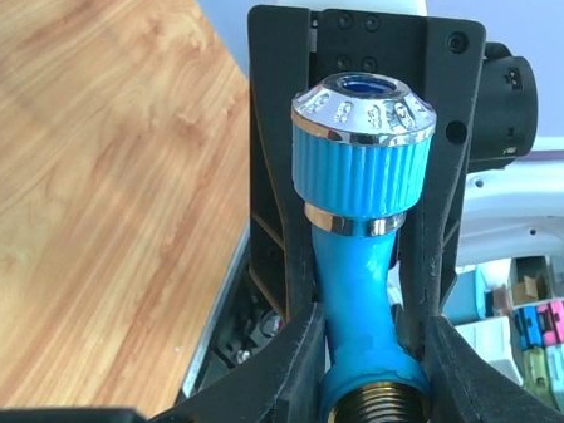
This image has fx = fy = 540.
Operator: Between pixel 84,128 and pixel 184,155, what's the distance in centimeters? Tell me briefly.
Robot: Just about 11.2 centimetres.
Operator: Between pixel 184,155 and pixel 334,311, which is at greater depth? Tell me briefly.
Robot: It's pixel 184,155.
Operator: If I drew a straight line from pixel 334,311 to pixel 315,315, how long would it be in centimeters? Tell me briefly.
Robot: Just about 0.9 centimetres.
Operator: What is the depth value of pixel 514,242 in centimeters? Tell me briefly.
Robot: That's 43.8 centimetres.
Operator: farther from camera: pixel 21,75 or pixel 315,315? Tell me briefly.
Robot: It would be pixel 21,75.
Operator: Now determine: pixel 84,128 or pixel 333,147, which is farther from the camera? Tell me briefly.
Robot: My answer is pixel 84,128.
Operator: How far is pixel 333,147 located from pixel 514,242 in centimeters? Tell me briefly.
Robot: About 36.0 centimetres.
